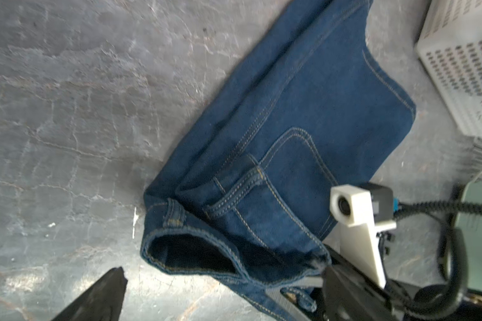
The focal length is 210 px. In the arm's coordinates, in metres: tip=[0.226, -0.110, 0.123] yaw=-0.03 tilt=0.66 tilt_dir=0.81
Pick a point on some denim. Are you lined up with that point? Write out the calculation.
Denim: pixel (308, 117)
Spot straight below the gripper: (184, 233)
Gap right in the picture ≈ 0.181 m
Gap up in the picture ≈ 0.095 m
Picture right, in the arm's axes = (cos(yaw), sin(yaw)) = (cos(-0.03), sin(-0.03)) = (1.000, -0.030)
Picture up, in the arm's axes = (-sin(yaw), cos(yaw)) = (0.030, 1.000)
Move = gap right × picture right + gap up × picture up = 0.181 × (1.000, -0.030) + 0.095 × (0.030, 1.000) = (0.184, 0.090) m
New position = tip + move = (0.226, -0.110) + (0.184, 0.090) = (0.410, -0.020) m
Distance to move = √(0.184² + 0.090²) = 0.205 m
Lined up (within 0.02 m)? 0.205 ≥ 0.02, so no
